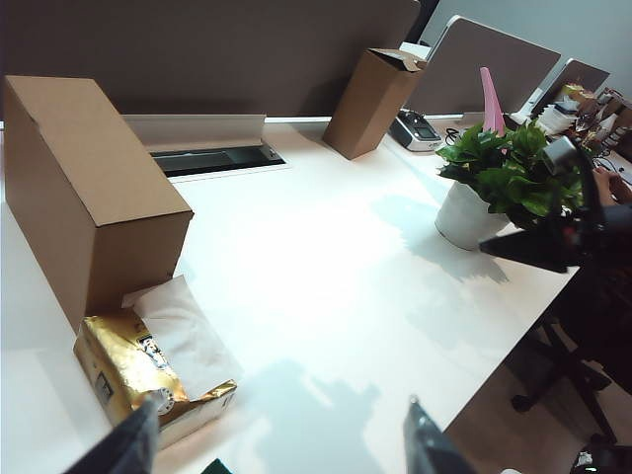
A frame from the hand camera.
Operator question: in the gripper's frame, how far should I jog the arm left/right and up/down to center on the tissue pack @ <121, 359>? 7.1 inches left, 8.7 inches down.
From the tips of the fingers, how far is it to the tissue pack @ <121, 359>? ~14.8 inches.
